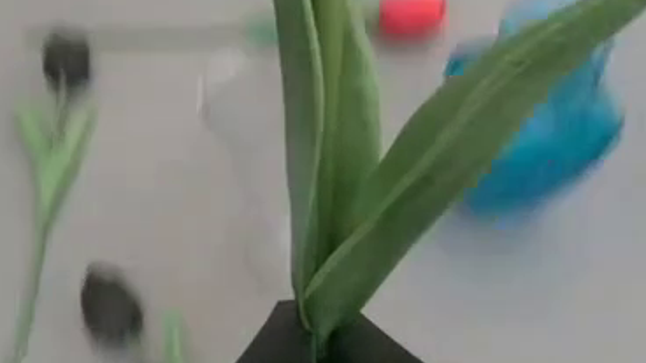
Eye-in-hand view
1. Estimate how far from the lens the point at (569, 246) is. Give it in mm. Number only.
344
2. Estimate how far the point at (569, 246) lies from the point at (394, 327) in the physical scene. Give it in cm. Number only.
11
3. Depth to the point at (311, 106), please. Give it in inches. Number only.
4
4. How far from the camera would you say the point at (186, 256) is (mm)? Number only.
351
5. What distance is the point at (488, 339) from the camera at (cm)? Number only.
32
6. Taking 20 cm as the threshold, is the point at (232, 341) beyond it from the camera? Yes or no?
Yes.
